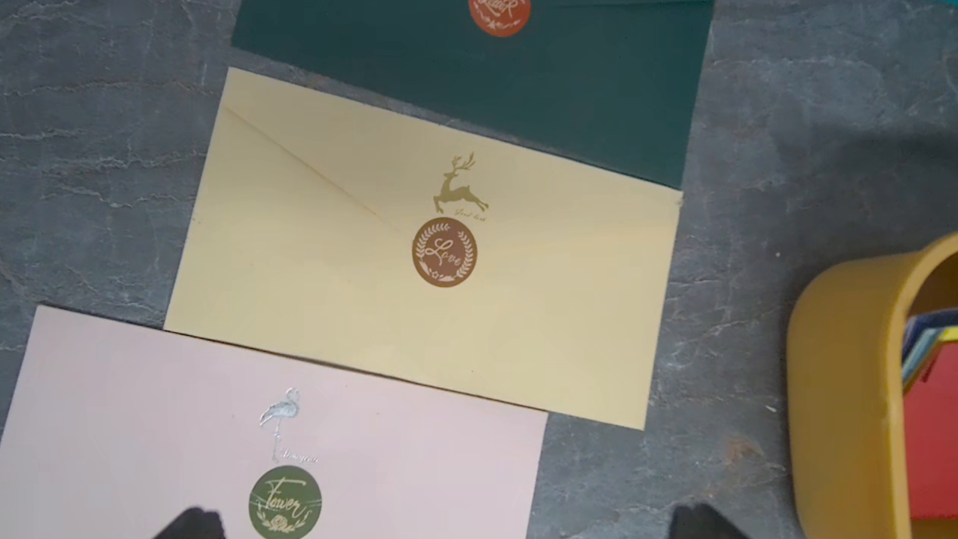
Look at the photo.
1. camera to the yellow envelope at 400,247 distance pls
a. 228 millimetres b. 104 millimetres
a
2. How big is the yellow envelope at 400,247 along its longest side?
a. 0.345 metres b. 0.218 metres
b
